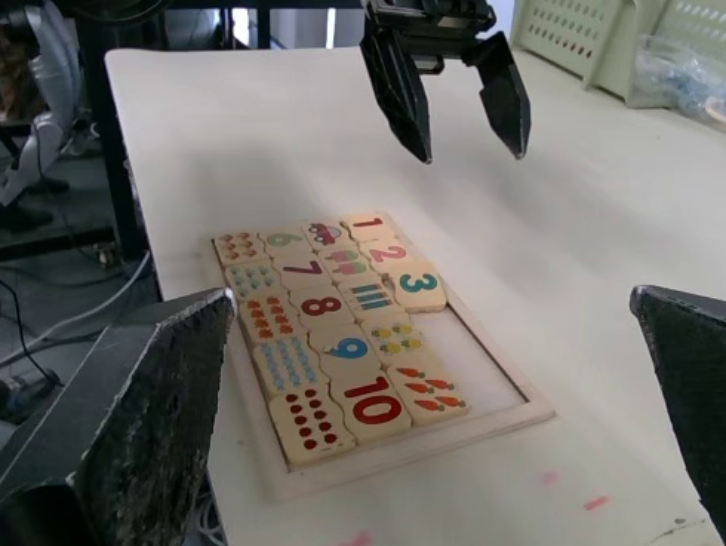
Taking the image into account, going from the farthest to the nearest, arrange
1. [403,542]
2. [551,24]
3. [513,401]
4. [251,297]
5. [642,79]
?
[551,24] → [642,79] → [251,297] → [513,401] → [403,542]

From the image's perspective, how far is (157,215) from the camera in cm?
39.0

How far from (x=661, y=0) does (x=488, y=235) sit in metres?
0.702

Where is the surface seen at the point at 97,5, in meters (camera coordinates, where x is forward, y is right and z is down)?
(0.363, -0.169, -0.170)

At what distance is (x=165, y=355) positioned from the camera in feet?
0.244

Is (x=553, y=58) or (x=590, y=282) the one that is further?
(x=553, y=58)

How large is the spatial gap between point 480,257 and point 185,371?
11.82 inches

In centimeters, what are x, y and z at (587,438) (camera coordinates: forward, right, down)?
(24.6, 9.7, 7.1)

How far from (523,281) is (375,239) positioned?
9.6 centimetres

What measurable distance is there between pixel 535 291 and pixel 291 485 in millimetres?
186

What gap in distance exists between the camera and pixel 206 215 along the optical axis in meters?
0.392

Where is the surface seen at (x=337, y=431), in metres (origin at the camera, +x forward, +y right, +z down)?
(0.239, -0.011, 0.065)

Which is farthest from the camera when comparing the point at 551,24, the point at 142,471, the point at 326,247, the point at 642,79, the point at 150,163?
the point at 551,24

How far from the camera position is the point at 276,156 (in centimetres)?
48.0

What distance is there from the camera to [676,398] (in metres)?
0.088

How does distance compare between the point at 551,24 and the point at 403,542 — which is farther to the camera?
the point at 551,24

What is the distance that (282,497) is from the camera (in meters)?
0.216

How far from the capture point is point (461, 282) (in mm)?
339

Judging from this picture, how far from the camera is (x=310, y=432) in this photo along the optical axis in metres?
0.238

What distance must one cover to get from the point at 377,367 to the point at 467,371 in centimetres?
4.4

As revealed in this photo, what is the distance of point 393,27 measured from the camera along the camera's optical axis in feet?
1.059

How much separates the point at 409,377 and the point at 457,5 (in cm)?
20.8

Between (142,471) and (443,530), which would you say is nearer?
(142,471)
